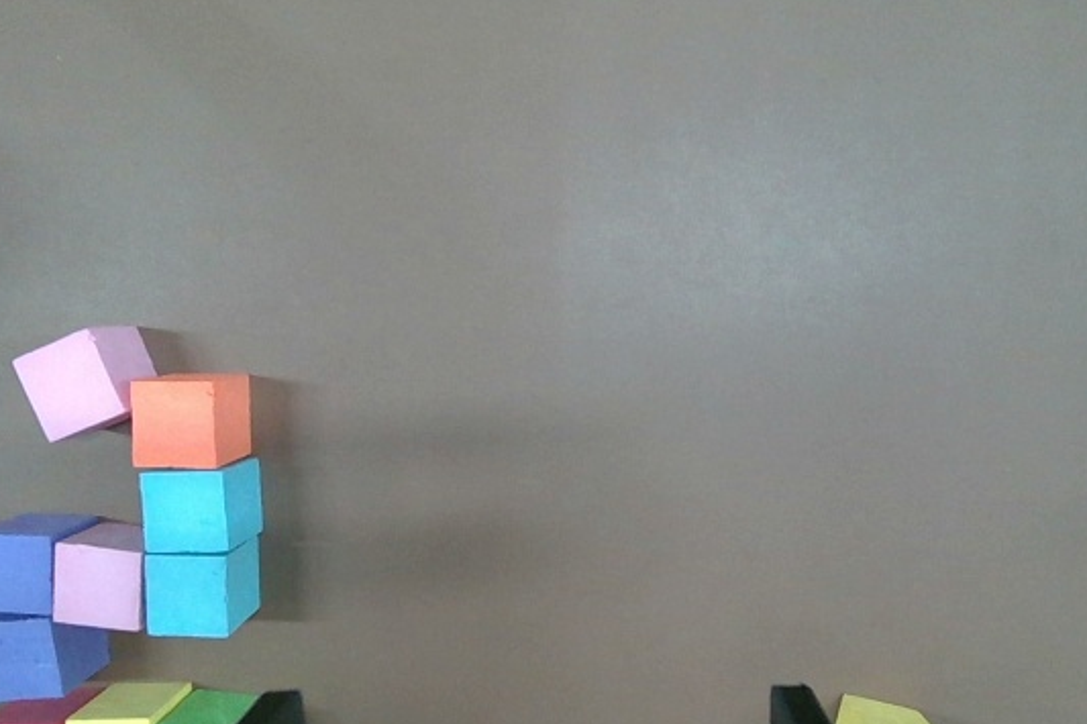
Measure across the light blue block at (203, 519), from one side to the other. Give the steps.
Actual size ≈ 5.9 cm
Opposite edges: (199, 472), (206, 553)
Apparent size = √((206 - 199)² + (553 - 472)²) = 81 px
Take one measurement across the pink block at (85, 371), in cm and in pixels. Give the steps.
Actual size ≈ 6.5 cm
Opposite edges: (71, 335), (107, 424)
Apparent size = √((107 - 71)² + (424 - 335)²) = 96 px
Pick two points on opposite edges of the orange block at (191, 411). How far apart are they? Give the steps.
Actual size ≈ 6.6 cm
Opposite edges: (191, 374), (191, 468)
Apparent size = 468 - 374 = 94 px
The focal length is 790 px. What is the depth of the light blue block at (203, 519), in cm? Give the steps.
Depth = focal length · actual size / apparent size = 790 · 5.9 / 81 = 57.5 cm
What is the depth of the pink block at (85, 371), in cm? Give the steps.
Depth = focal length · actual size / apparent size = 790 · 6.5 / 96 = 53.5 cm
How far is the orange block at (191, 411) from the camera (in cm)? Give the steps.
Depth = focal length · actual size / apparent size = 790 · 6.6 / 94 = 55.5 cm
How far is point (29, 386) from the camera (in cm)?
54.3
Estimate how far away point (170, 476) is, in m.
0.56
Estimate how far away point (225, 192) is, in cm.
58.8
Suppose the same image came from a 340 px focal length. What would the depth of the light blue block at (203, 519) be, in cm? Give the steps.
Depth = focal length · actual size / apparent size = 340 · 5.9 / 81 = 24.8 cm
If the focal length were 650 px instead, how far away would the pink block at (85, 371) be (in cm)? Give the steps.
Depth = focal length · actual size / apparent size = 650 · 6.5 / 96 = 44.0 cm
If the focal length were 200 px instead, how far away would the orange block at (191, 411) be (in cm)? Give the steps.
Depth = focal length · actual size / apparent size = 200 · 6.6 / 94 = 14.0 cm
